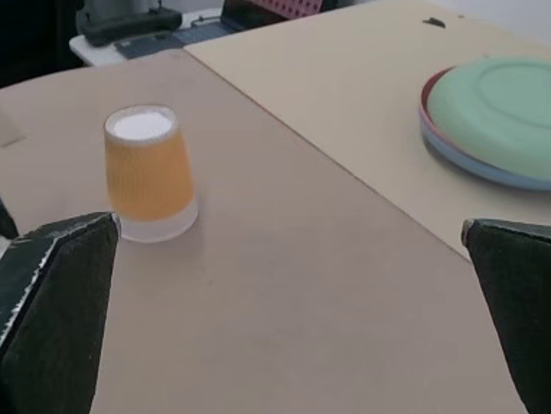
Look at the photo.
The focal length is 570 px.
Let me know the depth of the spot at pixel (205, 411). (in cm)
Answer: 32.3 cm
Find the distance between the spot at pixel (495, 33) and the camera. (in cm)
Answer: 80.7 cm
What's the distance to the spot at pixel (166, 191) from the camera position in cm?
Answer: 42.0 cm
Of the spot at pixel (22, 144) and the spot at pixel (274, 95), which sits deeper in the scene?
Answer: The spot at pixel (274, 95)
What's the depth to the spot at pixel (447, 168) in cm?
Answer: 53.3 cm
